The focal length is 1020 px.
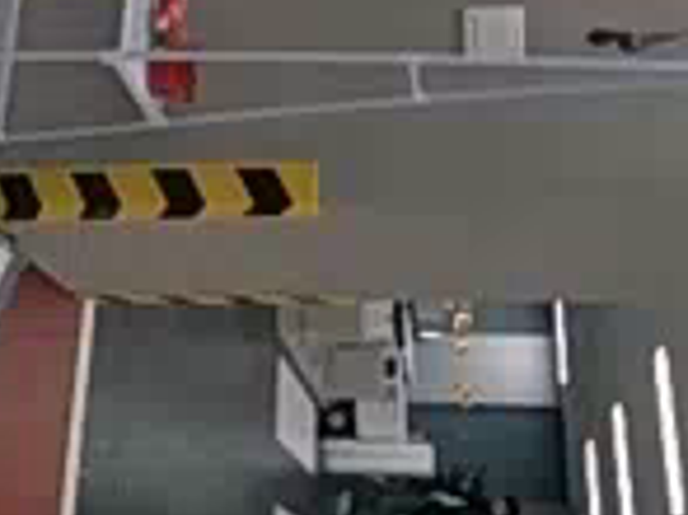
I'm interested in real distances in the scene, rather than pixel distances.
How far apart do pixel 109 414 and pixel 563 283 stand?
60.47 inches

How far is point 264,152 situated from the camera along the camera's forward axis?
2177 mm

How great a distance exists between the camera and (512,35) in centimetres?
220.2

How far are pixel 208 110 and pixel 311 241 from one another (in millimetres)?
402

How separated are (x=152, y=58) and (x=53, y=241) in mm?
742

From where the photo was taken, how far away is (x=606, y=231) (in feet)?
7.64

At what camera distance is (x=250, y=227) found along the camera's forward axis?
2.29 meters

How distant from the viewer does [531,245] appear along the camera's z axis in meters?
2.42

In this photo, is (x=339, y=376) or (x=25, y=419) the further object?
(x=339, y=376)

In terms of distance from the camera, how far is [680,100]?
6.959ft

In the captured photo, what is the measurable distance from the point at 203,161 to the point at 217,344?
9.463 ft

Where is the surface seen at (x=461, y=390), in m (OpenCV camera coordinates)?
(1.285, 1.536, 12.707)

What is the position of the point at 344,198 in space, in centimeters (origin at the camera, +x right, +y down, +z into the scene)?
(-0.8, -12.3, 215.3)

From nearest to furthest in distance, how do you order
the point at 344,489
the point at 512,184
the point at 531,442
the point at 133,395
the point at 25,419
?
the point at 512,184 → the point at 25,419 → the point at 133,395 → the point at 344,489 → the point at 531,442

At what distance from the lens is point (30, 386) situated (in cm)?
268.7

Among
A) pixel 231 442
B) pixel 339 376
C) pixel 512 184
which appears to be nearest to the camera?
pixel 512 184

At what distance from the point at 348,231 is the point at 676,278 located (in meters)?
0.82

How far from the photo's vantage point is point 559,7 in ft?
7.27

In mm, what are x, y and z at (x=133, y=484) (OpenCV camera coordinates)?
(-746, 798, 3589)

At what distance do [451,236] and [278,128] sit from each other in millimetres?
463

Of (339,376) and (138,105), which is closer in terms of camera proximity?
(138,105)

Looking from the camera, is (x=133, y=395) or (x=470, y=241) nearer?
(x=470, y=241)

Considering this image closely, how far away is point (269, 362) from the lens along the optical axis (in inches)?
255.52
